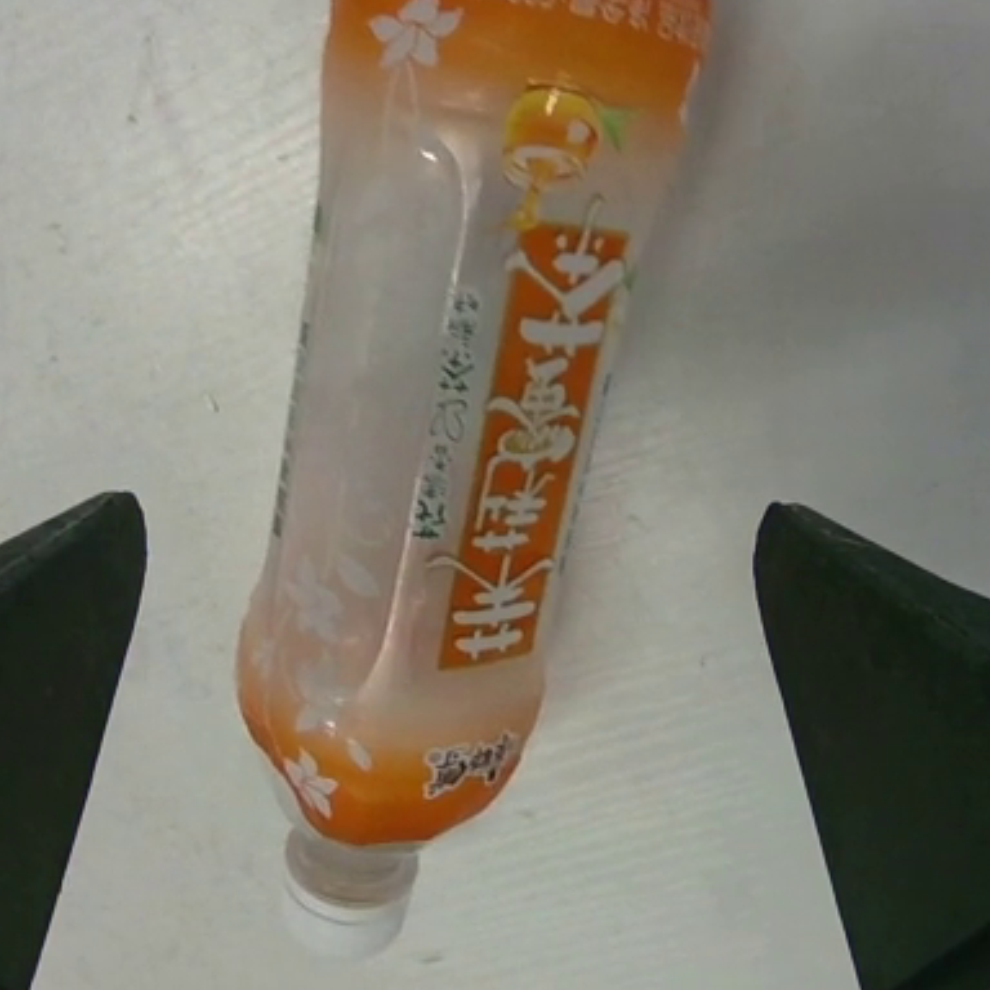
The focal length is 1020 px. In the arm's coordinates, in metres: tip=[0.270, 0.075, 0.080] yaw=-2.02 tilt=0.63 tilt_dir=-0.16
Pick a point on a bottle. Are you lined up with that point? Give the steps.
Bottle: pixel (516, 34)
Going straight down, the gripper lands at: (476, 472)
Gap right in the picture ~ 0.007 m
Gap up in the picture ~ 0.068 m
Picture right, in the arm's axes = (cos(yaw), sin(yaw)) = (cos(-2.02), sin(-2.02)) = (-0.434, -0.901)
Picture up, in the arm's axes = (-sin(yaw), cos(yaw)) = (0.901, -0.434)
Move = gap right * picture right + gap up * picture up = 0.007 * (-0.434, -0.901) + 0.068 * (0.901, -0.434) = (0.058, -0.036) m
Goal = tip + move = (0.270, 0.075) + (0.058, -0.036) = (0.328, 0.039) m
Length of the move = sqrt(0.058**2 + (-0.036)**2) = 0.068 m
Lined up (within 0.02 m)? 0.068 >= 0.02, so no
